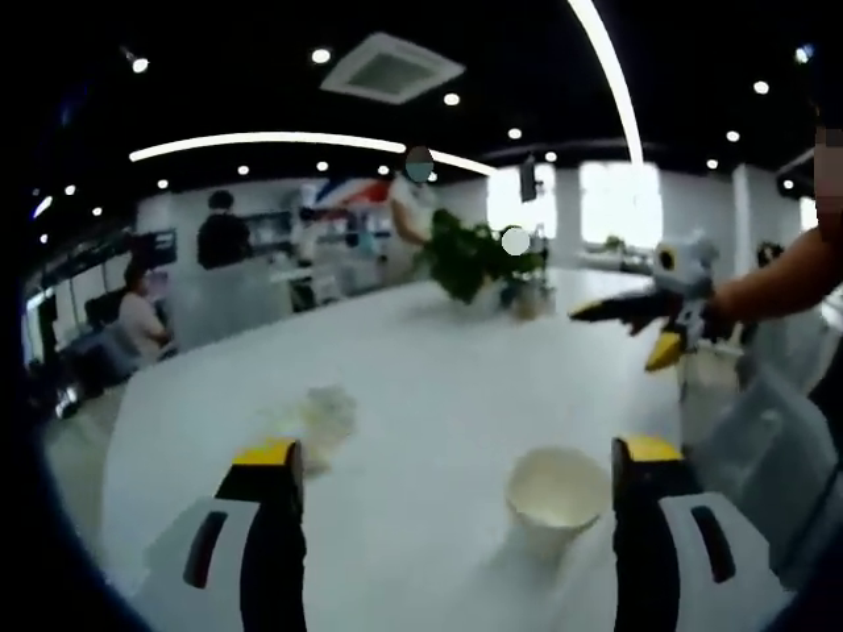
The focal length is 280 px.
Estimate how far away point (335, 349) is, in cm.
65.9
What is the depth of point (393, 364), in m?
0.57
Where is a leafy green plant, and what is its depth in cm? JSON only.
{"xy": [466, 257], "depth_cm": 72.7}
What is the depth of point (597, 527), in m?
0.19
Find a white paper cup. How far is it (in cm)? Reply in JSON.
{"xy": [557, 490], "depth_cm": 16.8}
